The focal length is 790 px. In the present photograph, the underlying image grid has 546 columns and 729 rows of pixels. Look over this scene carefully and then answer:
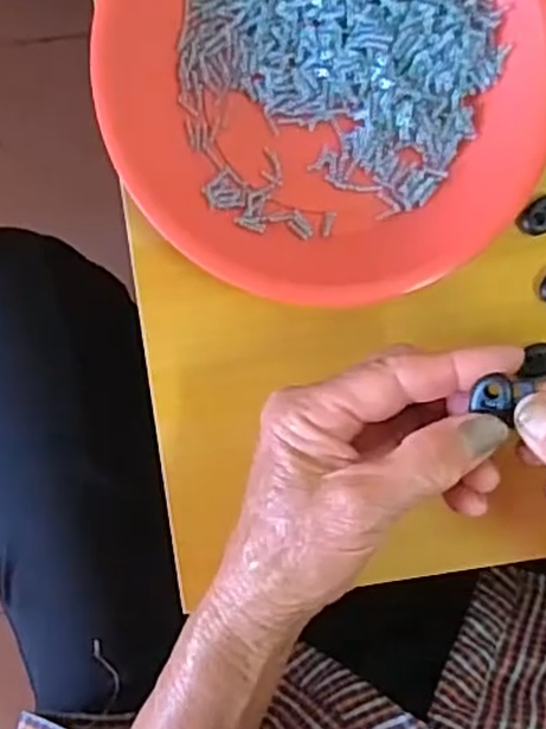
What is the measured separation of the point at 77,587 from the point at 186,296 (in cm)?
17.5

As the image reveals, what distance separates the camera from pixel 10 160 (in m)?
0.844

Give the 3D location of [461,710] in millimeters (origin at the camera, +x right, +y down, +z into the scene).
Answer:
(89, 164, 357)

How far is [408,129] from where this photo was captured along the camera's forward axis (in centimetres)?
37.1

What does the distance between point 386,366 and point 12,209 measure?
655mm

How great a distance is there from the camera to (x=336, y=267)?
0.356m

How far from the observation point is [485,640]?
40.2 cm

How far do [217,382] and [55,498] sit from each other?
138 mm

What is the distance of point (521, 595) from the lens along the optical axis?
427mm

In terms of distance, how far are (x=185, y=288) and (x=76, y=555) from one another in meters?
0.167

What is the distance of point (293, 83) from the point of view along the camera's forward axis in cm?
36.7

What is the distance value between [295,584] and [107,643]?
0.169 meters

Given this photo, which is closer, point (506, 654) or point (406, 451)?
point (406, 451)

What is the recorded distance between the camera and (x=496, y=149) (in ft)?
1.198

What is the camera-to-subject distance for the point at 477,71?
37.2 centimetres

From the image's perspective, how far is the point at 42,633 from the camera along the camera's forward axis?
422 mm

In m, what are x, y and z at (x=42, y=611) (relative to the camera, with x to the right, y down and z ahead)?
(-0.129, 0.138, 0.420)

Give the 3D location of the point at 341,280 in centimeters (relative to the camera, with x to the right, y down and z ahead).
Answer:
(2.9, -3.4, 35.3)

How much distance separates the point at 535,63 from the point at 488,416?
165mm
